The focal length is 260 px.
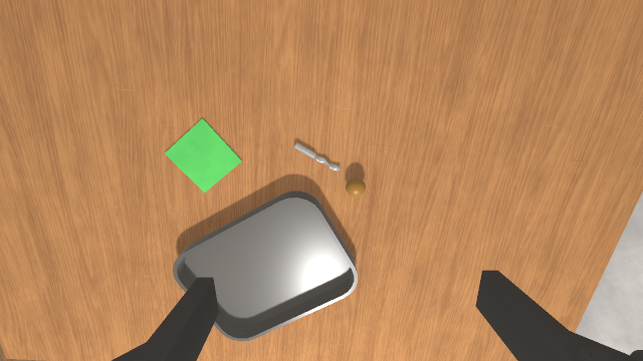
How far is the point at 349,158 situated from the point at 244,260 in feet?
0.80

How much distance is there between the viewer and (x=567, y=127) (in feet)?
1.24

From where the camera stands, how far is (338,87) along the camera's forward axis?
359 millimetres

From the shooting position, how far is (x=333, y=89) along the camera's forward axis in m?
0.36

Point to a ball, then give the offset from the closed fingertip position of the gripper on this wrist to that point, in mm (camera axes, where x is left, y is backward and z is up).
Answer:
[355,187], offset (-38, -270, 35)

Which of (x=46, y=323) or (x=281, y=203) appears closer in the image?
(x=281, y=203)

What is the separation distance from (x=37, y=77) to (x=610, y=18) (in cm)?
76.3

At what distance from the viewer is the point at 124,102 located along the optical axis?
363 millimetres

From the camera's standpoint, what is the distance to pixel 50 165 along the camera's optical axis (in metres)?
0.39

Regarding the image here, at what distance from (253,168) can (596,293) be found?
2.087ft

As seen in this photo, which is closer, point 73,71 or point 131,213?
point 73,71

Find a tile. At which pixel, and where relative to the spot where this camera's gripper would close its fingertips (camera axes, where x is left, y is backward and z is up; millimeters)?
[203, 155], offset (185, -281, 81)

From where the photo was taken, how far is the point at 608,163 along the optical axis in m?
0.40

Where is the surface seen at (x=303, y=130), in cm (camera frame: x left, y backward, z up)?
(2.5, -37.6, 7.2)

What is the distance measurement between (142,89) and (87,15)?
0.337 ft

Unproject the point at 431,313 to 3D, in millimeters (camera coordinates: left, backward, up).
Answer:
(-202, -477, -245)

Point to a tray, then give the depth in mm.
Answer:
(271, 266), 441 mm

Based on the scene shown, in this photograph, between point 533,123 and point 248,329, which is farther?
point 248,329

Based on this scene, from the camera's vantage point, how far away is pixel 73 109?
1.197 ft

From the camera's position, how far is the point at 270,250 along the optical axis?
0.43m
